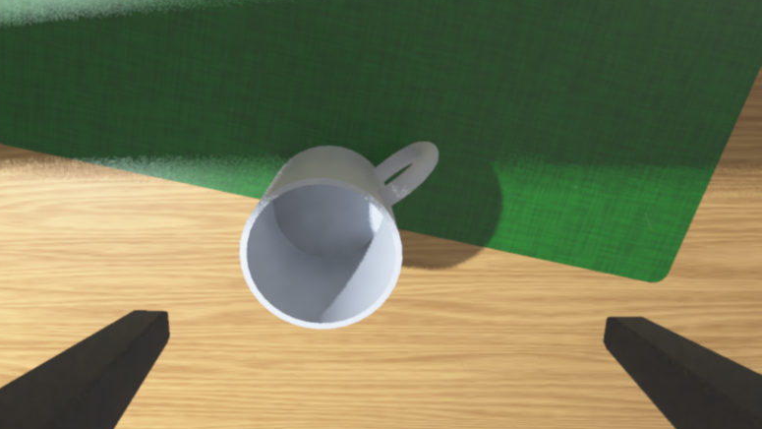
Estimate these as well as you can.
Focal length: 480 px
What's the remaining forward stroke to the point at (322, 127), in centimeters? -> Roughly 19.9 cm ahead of the tips.
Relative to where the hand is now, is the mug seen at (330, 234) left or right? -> I'm going with left.
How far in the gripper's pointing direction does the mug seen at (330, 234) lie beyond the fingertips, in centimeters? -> Around 19.8 cm forward.
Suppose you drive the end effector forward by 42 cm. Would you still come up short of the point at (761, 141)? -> no
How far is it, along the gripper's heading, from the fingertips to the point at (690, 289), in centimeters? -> Roughly 20.4 cm ahead of the tips.
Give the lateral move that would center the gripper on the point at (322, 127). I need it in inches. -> Best guess: 1.0 in left.
